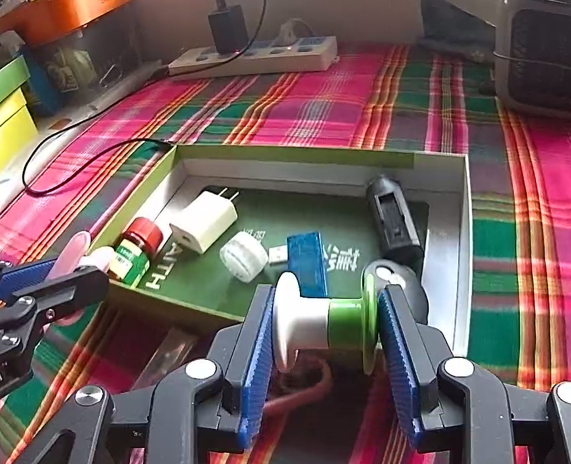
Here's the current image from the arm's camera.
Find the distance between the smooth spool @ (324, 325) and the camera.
11.4cm

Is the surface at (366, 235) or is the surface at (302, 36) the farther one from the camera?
the surface at (302, 36)

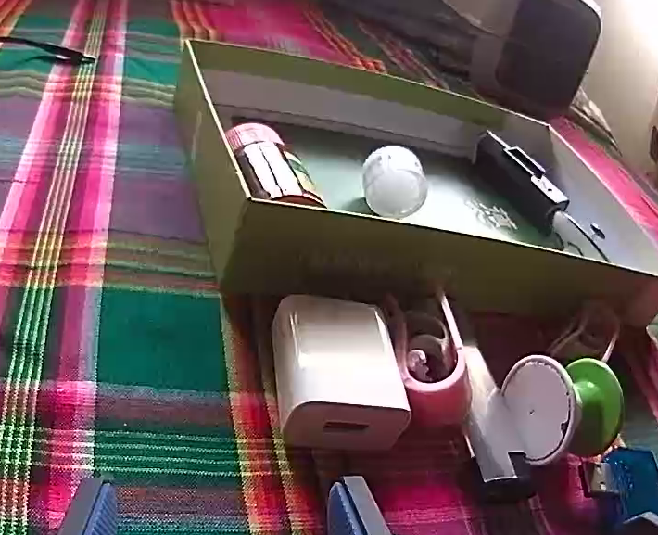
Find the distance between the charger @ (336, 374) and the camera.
14.5cm

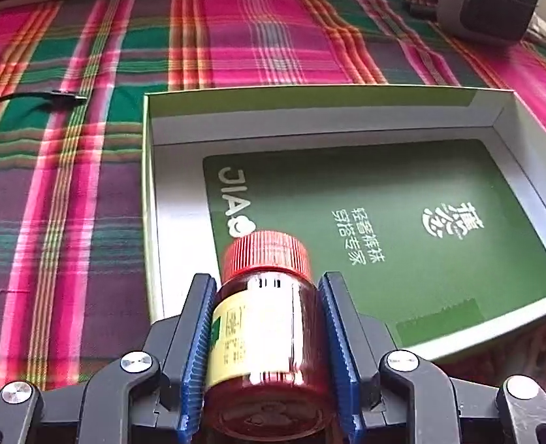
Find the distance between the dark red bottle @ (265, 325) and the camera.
9.7cm

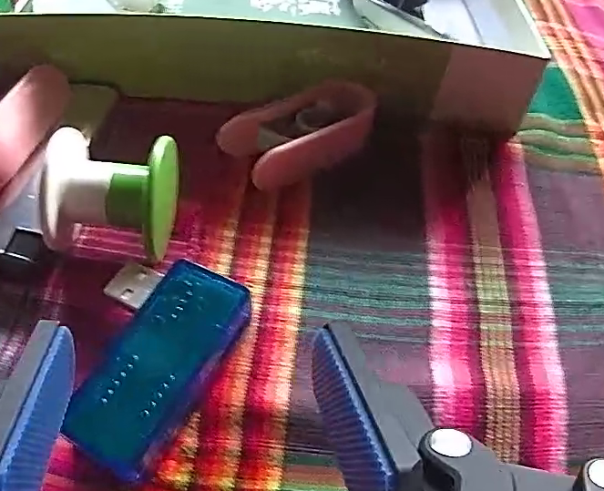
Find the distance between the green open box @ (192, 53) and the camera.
17.1cm

